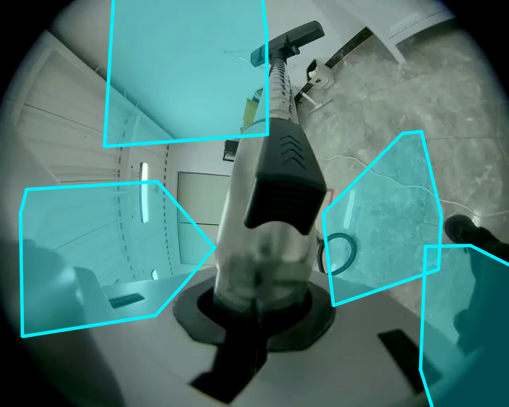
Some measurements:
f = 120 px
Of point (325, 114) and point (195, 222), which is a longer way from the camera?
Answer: Point (195, 222)
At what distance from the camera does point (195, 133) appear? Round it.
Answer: 2.9 meters
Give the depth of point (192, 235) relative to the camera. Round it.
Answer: 4.0 meters
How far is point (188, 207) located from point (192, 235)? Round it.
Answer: 1.0 meters
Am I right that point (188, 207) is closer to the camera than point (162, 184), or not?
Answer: No
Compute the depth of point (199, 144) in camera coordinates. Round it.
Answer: 3.4 meters
